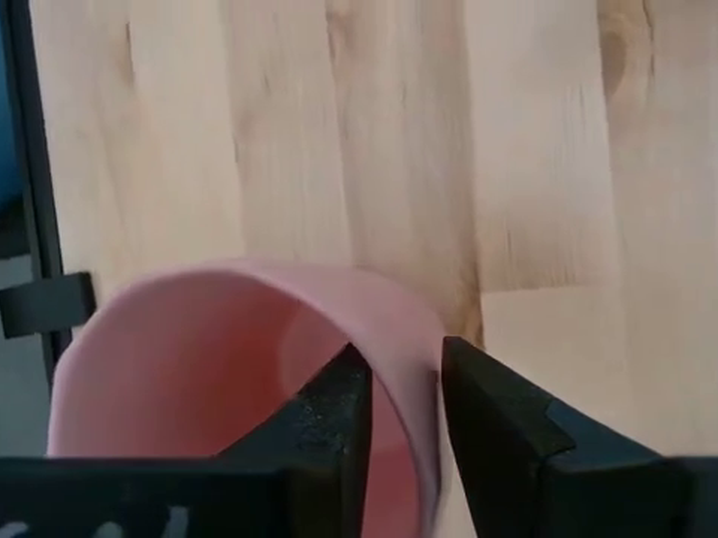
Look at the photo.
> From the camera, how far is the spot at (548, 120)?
approx. 161mm
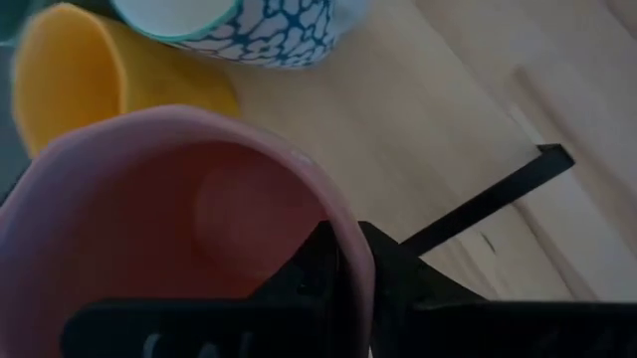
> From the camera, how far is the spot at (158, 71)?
approx. 168mm
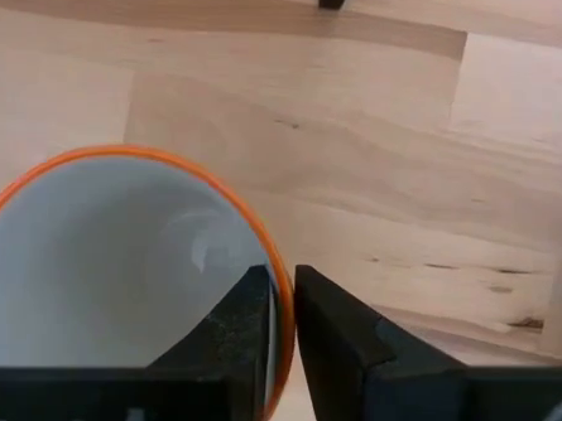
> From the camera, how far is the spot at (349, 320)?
approx. 75mm
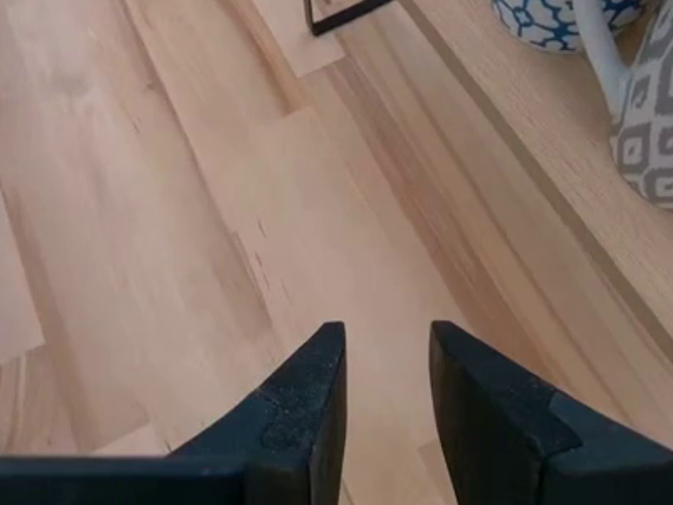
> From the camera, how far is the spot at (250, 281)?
approx. 360mm
